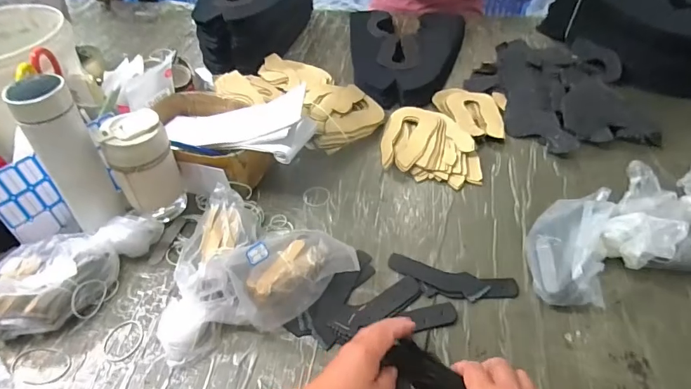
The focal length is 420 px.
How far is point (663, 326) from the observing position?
501 mm

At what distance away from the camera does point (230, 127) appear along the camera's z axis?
0.621 m

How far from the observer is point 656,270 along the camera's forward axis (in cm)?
54.7

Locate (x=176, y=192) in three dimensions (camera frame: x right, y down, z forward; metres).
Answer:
(-0.250, -0.002, 0.595)

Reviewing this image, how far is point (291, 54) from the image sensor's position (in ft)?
3.079

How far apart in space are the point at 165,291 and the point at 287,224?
7.30 inches

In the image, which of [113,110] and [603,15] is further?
[603,15]

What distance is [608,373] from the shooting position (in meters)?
0.466

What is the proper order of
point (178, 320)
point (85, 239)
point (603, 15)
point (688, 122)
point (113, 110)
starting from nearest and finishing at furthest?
point (178, 320) < point (85, 239) < point (113, 110) < point (688, 122) < point (603, 15)

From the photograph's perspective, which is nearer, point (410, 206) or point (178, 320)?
point (178, 320)

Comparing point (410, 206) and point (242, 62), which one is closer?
point (410, 206)

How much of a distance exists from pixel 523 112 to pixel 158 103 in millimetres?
615

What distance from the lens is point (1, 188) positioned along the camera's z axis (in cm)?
51.5

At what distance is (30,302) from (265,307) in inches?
11.08

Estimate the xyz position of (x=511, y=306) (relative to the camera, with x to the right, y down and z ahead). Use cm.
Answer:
(19.4, 13.1, 51.7)

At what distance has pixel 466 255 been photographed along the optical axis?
0.571 m

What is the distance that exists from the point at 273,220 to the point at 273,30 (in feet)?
1.539

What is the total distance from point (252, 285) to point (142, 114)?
266 millimetres

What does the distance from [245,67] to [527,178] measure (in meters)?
0.572

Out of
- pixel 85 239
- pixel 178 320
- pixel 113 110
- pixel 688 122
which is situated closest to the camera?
pixel 178 320

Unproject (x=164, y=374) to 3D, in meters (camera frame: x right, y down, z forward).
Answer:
(-0.201, 0.198, 0.449)

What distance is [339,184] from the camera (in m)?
0.662

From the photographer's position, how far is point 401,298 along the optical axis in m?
0.524
